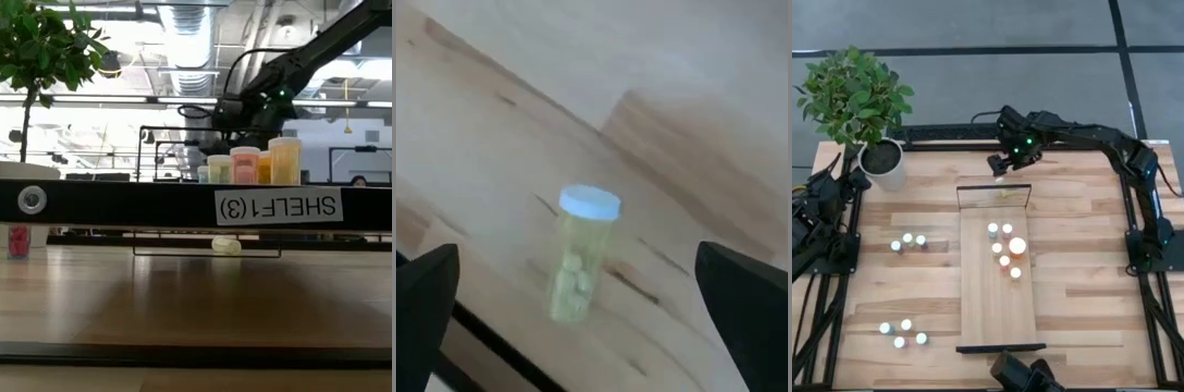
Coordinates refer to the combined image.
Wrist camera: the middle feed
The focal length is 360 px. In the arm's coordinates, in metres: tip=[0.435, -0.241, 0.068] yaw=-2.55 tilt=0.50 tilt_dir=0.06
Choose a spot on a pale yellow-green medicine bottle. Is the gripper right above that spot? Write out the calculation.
Pale yellow-green medicine bottle: at (577, 261)
Spot straight below the gripper: (625, 222)
Gap right in the picture ≈ -0.024 m
Gap up in the picture ≈ -0.023 m
Picture right, in the arm's axes = (cos(yaw), sin(yaw)) = (cos(-2.55), sin(-2.55)) = (-0.830, -0.558)
Picture up, in the arm's axes = (-sin(yaw), cos(yaw)) = (0.558, -0.830)
Move = gap right · picture right + gap up · picture up = -0.024 · (-0.830, -0.558) + (-0.023) · (0.558, -0.830) = (0.007, 0.032) m
Target = tip + move = (0.435, -0.241) + (0.007, 0.032) = (0.442, -0.209) m
Length of the move = √(0.007² + 0.032²) = 0.033 m
Lined up (within 0.02 m)? 0.033 ≥ 0.02, so no
